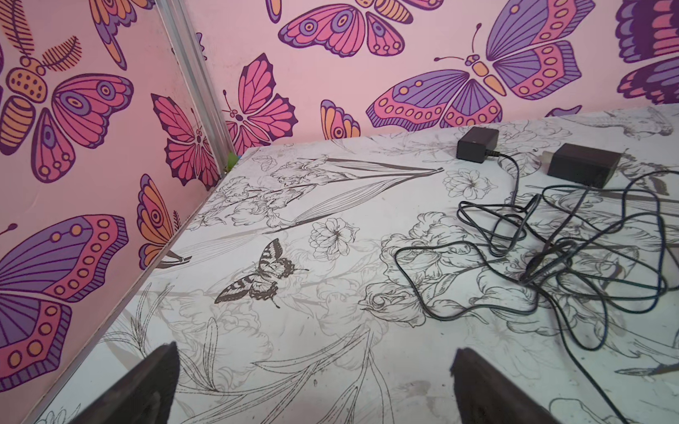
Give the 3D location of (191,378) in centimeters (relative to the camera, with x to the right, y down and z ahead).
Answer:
(-11.3, 11.8, 20.6)

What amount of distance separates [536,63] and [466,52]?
0.100m

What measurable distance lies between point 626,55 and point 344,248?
0.481 m

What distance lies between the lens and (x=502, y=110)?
480mm

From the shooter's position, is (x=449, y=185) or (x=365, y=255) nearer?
(x=365, y=255)

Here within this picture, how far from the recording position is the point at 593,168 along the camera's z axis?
0.314m

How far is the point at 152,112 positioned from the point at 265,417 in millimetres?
417

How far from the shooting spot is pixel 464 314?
222 millimetres

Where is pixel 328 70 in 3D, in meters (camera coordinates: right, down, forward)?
(-0.021, -0.226, 0.473)

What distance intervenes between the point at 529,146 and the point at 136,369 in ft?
1.541

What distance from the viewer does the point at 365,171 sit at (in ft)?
1.347

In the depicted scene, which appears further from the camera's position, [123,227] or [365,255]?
[123,227]

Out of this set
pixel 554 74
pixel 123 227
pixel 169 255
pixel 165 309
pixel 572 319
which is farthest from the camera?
pixel 554 74

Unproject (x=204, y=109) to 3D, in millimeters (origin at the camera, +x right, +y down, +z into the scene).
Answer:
(-254, -180, 501)

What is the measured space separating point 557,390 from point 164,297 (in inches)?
12.47

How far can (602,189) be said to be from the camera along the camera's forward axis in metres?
0.315

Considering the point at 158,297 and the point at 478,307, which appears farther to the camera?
the point at 158,297

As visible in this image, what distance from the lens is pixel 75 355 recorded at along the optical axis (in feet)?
0.936

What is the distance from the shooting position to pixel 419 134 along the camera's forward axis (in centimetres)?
48.1

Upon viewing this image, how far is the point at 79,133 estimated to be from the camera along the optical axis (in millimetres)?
293

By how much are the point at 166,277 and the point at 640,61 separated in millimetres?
674

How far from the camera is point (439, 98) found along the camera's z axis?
0.480 m

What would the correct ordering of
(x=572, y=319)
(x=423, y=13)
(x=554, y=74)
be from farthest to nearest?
(x=554, y=74) → (x=423, y=13) → (x=572, y=319)
